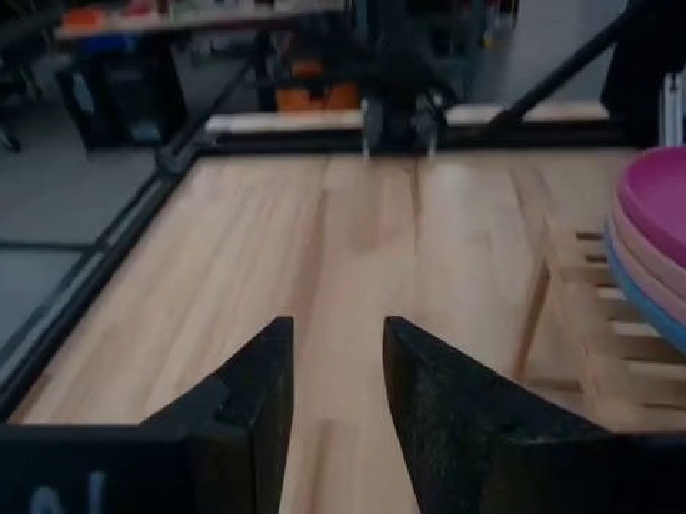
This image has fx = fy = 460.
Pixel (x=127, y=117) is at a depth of 305 centimeters.
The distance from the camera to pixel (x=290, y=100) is 247 centimeters.
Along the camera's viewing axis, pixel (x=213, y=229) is 66 centimeters out.
